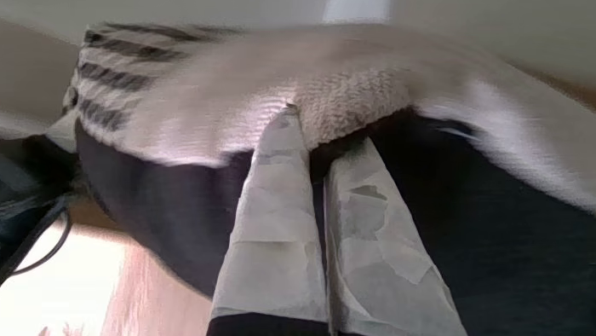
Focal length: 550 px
The camera's distance to the point at column 40, row 119 comes out to 59 cm.
Going straight from the point at column 464, row 24 to the point at column 295, row 11 covers 21 cm.
The distance between the lens and the point at column 464, row 24 is 60 cm.
